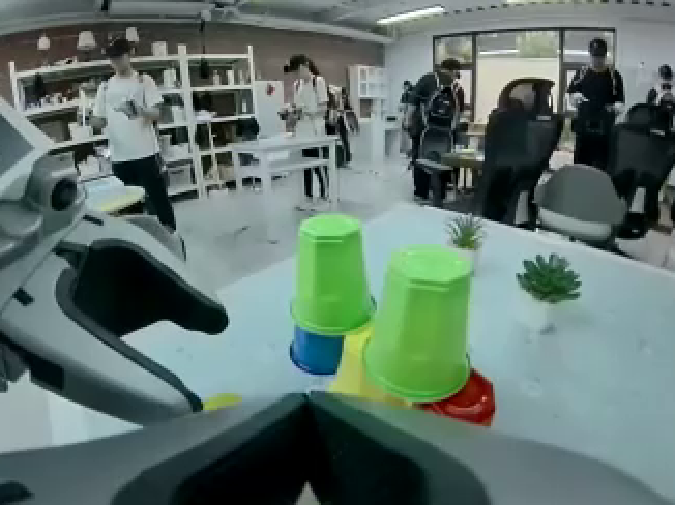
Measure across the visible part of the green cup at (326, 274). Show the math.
True size ≈ 5.2 cm
Endpoints: (297, 274), (365, 274)
Apparent size = 365 − 297 = 68 px
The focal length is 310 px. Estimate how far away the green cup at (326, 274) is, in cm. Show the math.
Depth = focal length × true size / apparent size = 310 × 5.2 / 68 = 23.7 cm
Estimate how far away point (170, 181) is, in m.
3.888
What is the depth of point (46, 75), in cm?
263.8
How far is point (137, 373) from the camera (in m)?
0.121
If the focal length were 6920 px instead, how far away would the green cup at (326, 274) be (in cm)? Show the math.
Depth = focal length × true size / apparent size = 6920 × 5.2 / 68 = 529.2 cm
